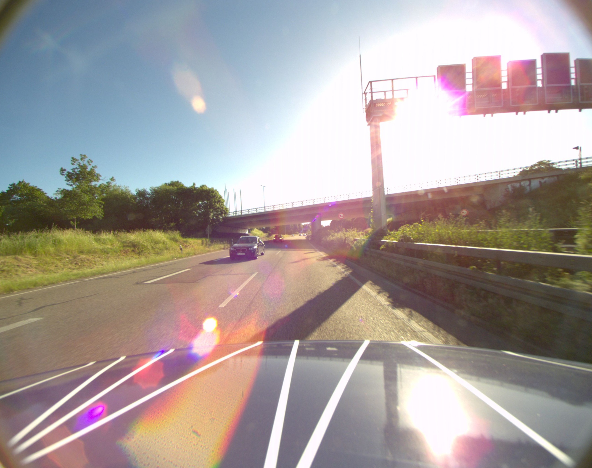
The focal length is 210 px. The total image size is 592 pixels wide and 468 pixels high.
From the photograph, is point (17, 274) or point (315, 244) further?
point (315, 244)

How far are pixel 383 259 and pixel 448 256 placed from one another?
11.1 ft

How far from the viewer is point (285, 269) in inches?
385

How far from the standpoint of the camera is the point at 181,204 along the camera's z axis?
46772 millimetres

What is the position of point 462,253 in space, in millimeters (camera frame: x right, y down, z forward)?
(3572, 381, 4502)

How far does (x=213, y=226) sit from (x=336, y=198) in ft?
87.3

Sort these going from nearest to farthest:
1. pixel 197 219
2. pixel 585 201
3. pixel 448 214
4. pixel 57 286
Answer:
pixel 57 286, pixel 585 201, pixel 448 214, pixel 197 219

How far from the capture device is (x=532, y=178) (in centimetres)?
2671

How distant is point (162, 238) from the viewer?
21498 millimetres

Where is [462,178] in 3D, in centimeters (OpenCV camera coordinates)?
(2336, -823, 2945)

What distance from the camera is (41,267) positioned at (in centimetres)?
1097

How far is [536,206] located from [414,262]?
1039 inches

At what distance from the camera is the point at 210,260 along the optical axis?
14.6 m

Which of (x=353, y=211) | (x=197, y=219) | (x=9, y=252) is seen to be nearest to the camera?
(x=9, y=252)

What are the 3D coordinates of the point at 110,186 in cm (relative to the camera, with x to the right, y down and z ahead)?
(-3432, -913, 3822)

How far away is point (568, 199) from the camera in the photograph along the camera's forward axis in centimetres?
1987

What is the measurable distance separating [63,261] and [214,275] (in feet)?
35.3

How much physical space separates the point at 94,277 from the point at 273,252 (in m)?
12.2

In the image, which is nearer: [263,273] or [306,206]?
[263,273]

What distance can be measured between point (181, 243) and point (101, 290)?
19.6m

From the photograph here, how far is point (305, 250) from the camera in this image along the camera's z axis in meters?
19.8

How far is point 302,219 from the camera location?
58.4m

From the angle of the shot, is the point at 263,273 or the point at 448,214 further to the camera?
the point at 448,214
